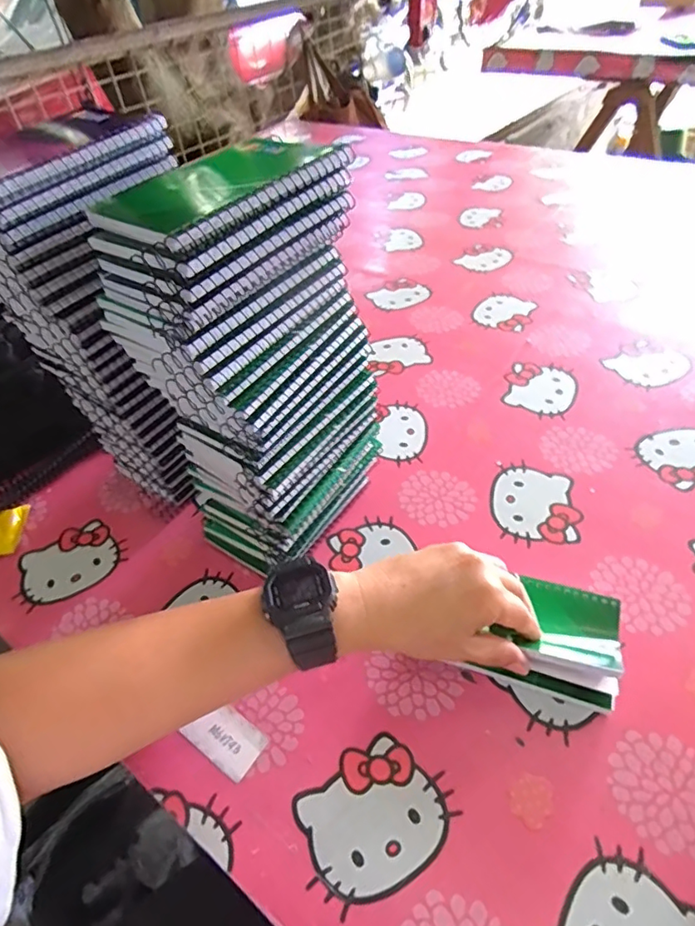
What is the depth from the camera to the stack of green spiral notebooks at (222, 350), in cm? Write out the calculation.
Edge pixels: (216, 151), (260, 574)
Actual size across the view ≈ 30.9 cm
Apparent size = √((260 − 216)² + (574 − 151)²) = 425 px
Focal length ≈ 550 px
Depth = focal length × actual size / apparent size = 550 × 30.9 / 425 = 40.0 cm
